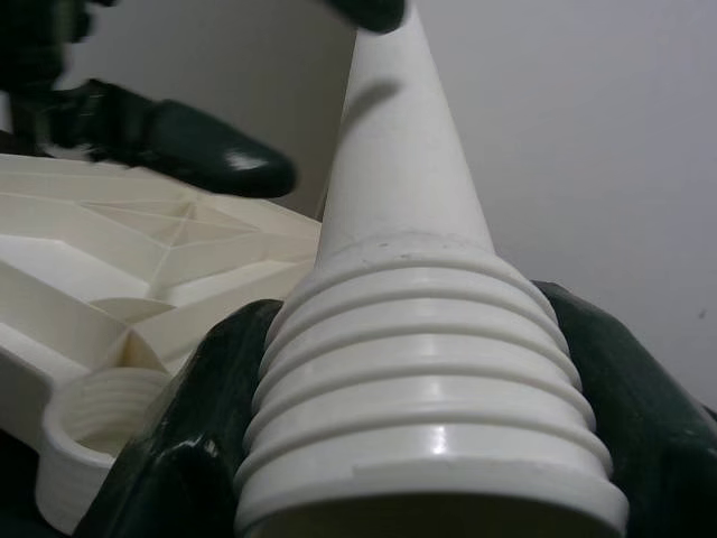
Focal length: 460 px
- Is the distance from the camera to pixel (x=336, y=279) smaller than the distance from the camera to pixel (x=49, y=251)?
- yes
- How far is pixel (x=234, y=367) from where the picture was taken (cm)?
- 6.6 cm
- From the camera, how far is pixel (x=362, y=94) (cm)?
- 12.2 cm
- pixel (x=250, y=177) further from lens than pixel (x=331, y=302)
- yes
